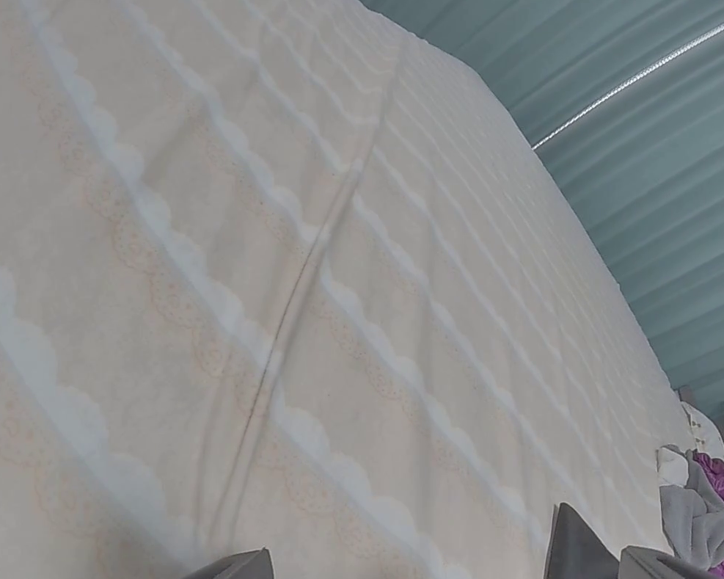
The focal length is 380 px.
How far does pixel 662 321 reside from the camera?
4.405ft

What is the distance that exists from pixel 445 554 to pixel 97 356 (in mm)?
180

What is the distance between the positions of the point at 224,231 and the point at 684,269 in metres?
1.73

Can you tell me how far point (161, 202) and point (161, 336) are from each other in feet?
0.22

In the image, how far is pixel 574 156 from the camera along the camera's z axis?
4.507 feet

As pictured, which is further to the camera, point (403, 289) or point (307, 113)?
point (307, 113)

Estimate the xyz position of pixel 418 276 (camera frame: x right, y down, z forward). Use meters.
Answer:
(0.041, -0.010, 0.282)

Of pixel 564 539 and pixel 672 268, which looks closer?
pixel 564 539

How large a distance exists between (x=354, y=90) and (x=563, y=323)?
38.8 centimetres

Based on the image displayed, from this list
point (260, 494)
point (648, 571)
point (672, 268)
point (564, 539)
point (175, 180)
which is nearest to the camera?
point (648, 571)

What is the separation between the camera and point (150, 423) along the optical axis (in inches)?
4.84

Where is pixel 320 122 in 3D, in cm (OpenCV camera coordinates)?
(-3.6, -13.3, 30.7)

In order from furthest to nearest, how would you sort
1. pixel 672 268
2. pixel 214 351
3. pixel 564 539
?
pixel 672 268 > pixel 564 539 > pixel 214 351

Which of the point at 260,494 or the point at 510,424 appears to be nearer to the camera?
the point at 260,494

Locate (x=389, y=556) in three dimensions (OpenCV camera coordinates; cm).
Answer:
(0.8, 11.9, 14.5)

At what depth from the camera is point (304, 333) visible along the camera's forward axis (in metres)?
0.19

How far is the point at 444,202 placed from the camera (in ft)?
1.29

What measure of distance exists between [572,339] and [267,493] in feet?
1.52

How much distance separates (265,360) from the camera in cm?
16.7

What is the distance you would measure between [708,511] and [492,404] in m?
0.56

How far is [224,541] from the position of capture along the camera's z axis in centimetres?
11.3

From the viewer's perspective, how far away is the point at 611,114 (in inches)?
48.90

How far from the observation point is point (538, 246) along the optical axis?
572 mm
